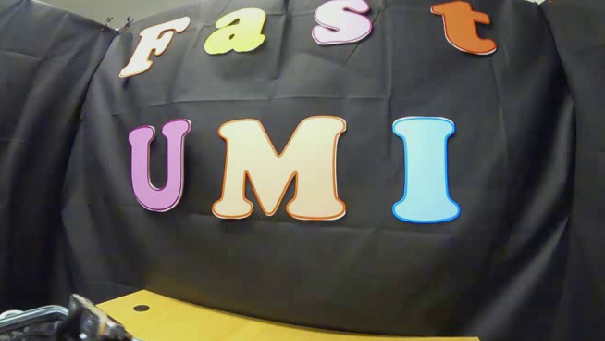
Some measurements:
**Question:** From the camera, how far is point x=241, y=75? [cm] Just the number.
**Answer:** 88.6

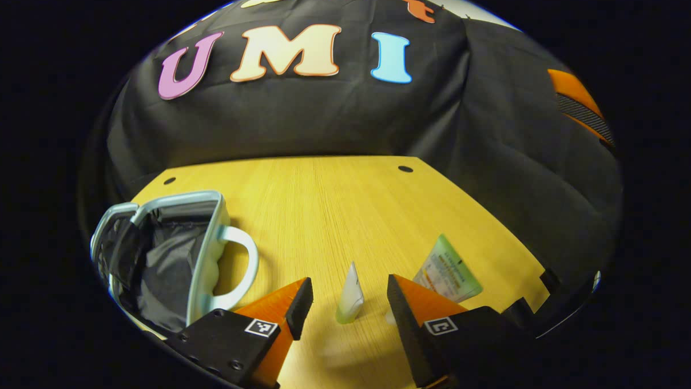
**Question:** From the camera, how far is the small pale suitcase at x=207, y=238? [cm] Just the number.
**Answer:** 18.4

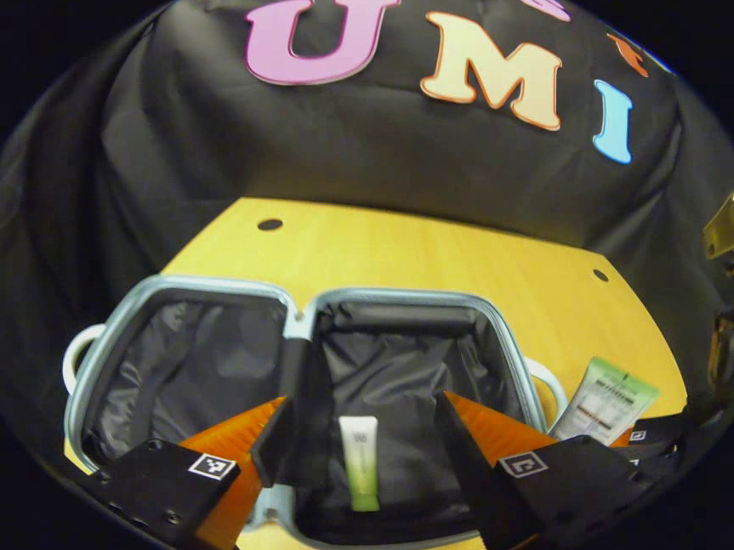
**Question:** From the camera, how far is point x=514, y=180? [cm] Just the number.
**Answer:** 54.0

